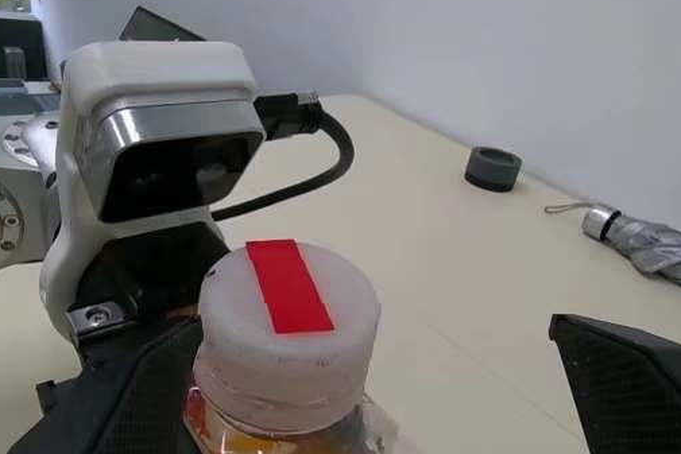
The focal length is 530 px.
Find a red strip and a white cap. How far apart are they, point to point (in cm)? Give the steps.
Red strip: at (298, 311), depth ≈ 11.6 cm
White cap: at (274, 381), depth ≈ 11.0 cm
Offset across the image ≈ 1.5 cm
Depth offset = 11.6 - 11.0 = 0.6 cm
Distance = √(offset across the image² + depth offset²) = √(1.5² + 0.6²) = 1.6 cm
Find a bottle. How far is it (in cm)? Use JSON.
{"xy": [286, 426], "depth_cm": 11.8}
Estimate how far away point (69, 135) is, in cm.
13.7
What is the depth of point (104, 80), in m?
0.120
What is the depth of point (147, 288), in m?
0.153
